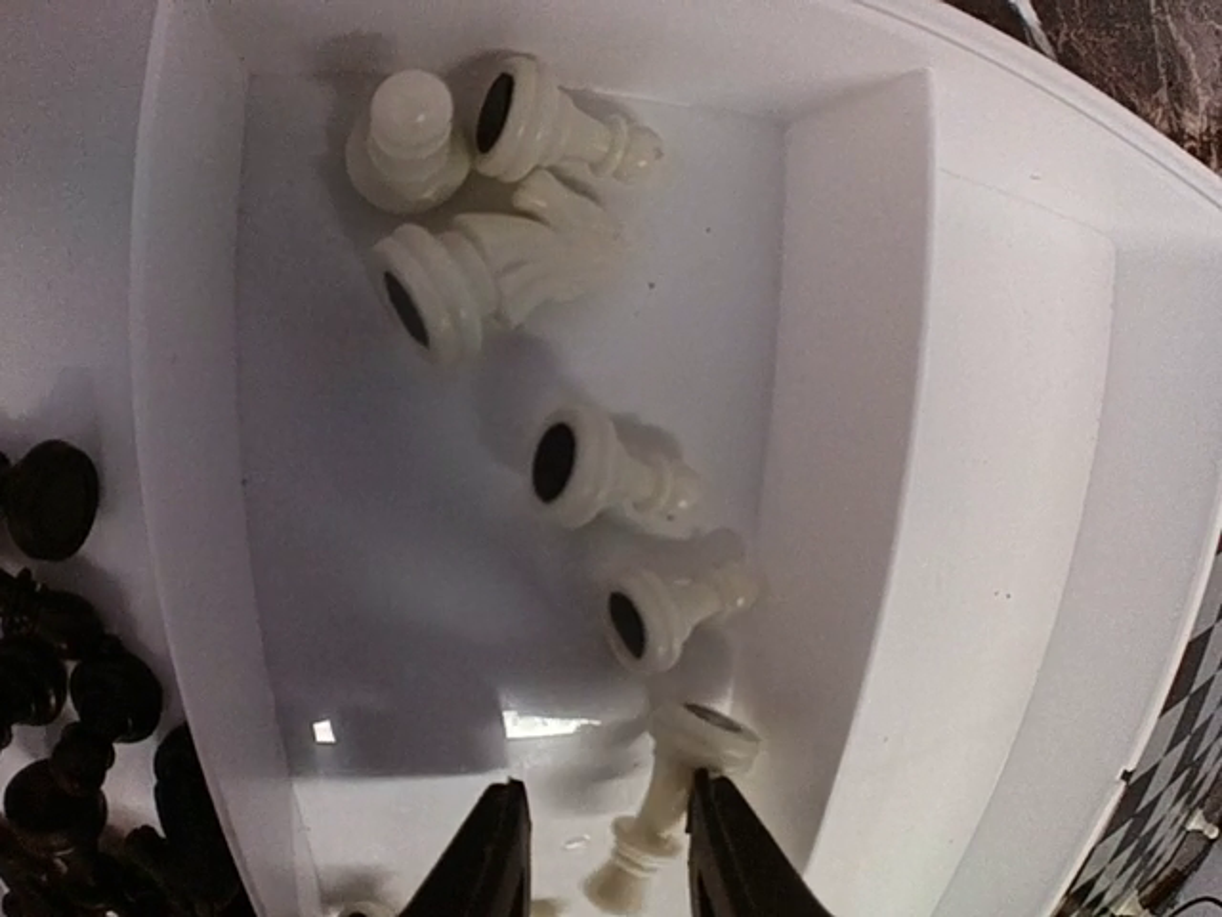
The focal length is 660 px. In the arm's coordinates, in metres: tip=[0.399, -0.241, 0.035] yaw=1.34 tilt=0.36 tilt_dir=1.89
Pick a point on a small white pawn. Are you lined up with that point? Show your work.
Small white pawn: at (527, 128)
Where the gripper would land: (584, 757)
Gap right in the picture ≈ -0.009 m
Gap up in the picture ≈ 0.095 m
Picture right, in the arm's axes = (cos(yaw), sin(yaw)) = (cos(1.34), sin(1.34)) = (0.229, 0.973)
Picture up, in the arm's axes = (-sin(yaw), cos(yaw)) = (-0.973, 0.229)
Move = gap right * picture right + gap up * picture up = -0.009 * (0.229, 0.973) + 0.095 * (-0.973, 0.229) = (-0.094, 0.013) m
Goal = tip + move = (0.399, -0.241) + (-0.094, 0.013) = (0.305, -0.228) m
Length of the move = sqrt((-0.094)^2 + 0.013^2) = 0.095 m
Lined up (within 0.02 m)? 0.095 >= 0.02, so no
